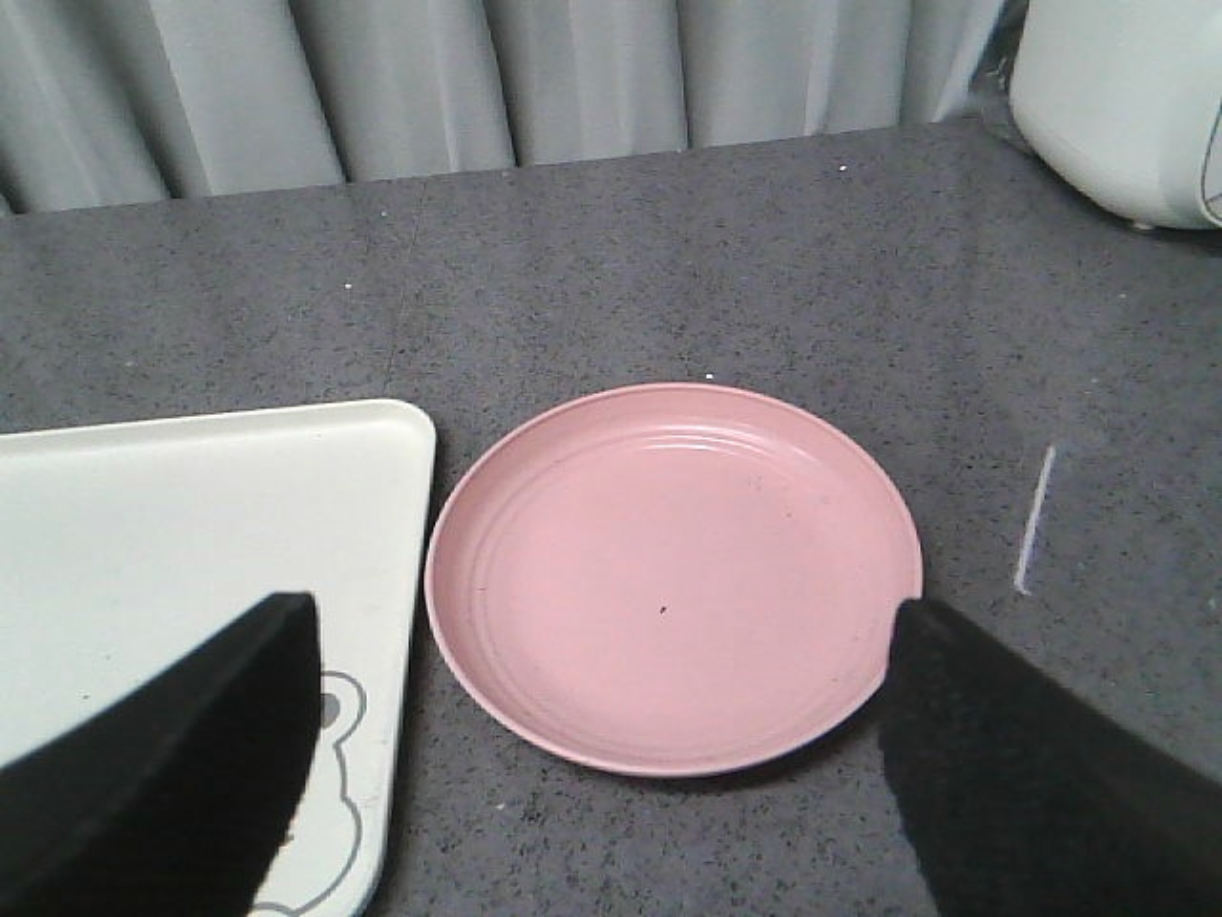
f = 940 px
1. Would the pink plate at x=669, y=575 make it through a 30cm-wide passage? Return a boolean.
true
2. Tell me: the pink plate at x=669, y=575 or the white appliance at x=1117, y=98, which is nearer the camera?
pink plate
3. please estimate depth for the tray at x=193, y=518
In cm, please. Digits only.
45.3
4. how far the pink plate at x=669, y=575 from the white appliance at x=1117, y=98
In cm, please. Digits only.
38.0
